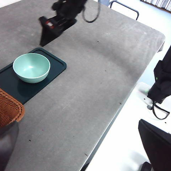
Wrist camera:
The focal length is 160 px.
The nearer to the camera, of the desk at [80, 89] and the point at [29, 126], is the point at [29, 126].
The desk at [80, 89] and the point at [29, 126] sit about 0.22 m from each other.
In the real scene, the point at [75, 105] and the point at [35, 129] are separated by 0.15 m, point to point.
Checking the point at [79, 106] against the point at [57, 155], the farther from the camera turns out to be the point at [79, 106].
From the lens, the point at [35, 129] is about 0.46 m away.
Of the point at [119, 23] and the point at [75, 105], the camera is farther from the point at [119, 23].
